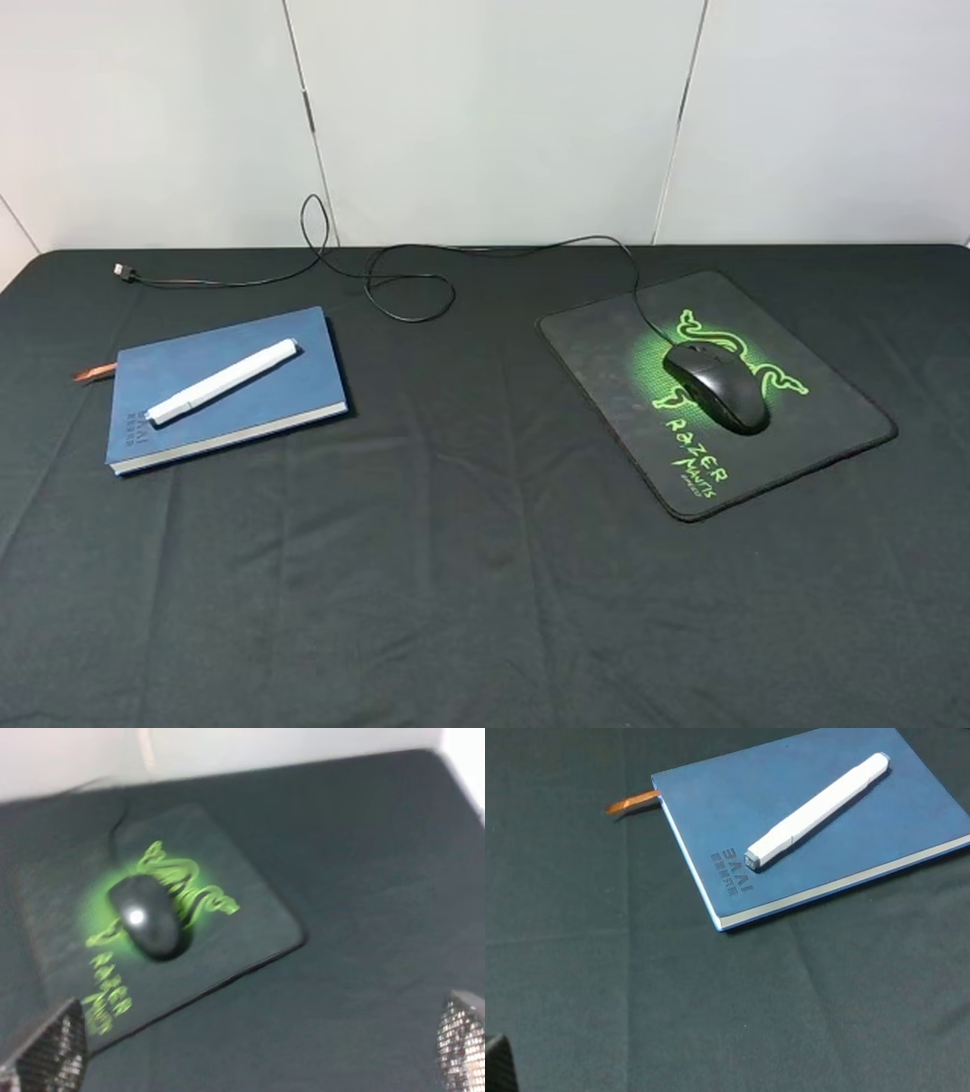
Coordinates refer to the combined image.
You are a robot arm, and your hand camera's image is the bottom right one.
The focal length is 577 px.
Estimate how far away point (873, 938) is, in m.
0.40
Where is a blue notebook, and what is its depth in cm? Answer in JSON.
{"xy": [919, 803], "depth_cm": 44.1}
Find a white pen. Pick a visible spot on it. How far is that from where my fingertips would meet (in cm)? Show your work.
Where the fingertips would meet: at (748, 1068), depth ~ 12.4 cm
White pen: at (816, 810), depth ~ 42.4 cm
Ahead = object depth - fingertip depth = 42.4 - 12.4 = 30.0 cm
Right of the fingertips ~ 5.8 cm
Down from the fingertips ~ -11.5 cm
Straight-line distance = sqrt(ahead**2 + right**2 + down**2) = sqrt(30.0**2 + 5.8**2 + (-11.5)**2) = 32.6 cm
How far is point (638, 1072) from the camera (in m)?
0.34
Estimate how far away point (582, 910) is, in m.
0.41
